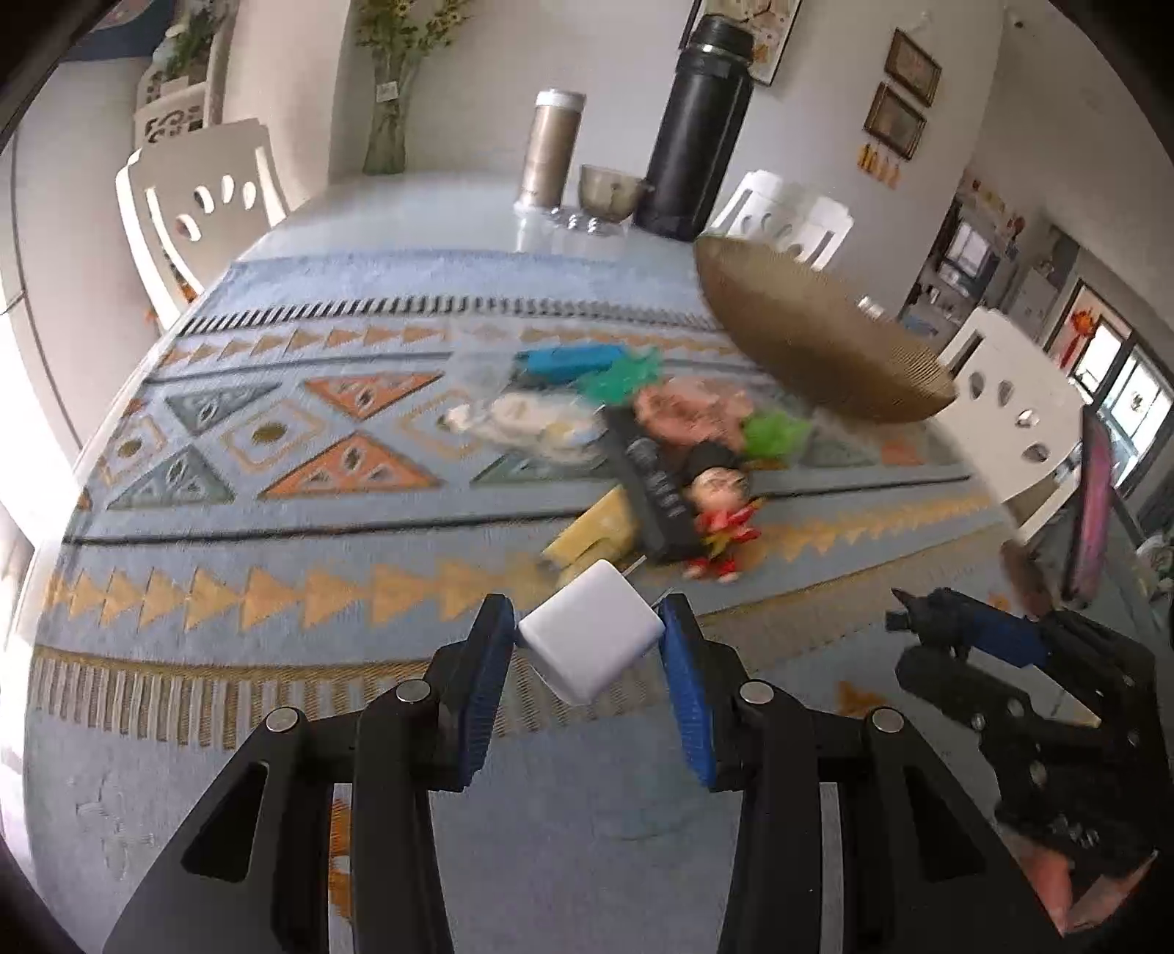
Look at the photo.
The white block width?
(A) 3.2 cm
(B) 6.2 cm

A

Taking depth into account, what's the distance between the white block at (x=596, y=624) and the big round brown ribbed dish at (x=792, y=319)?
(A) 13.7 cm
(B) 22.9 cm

B

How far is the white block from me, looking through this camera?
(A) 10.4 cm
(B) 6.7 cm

A

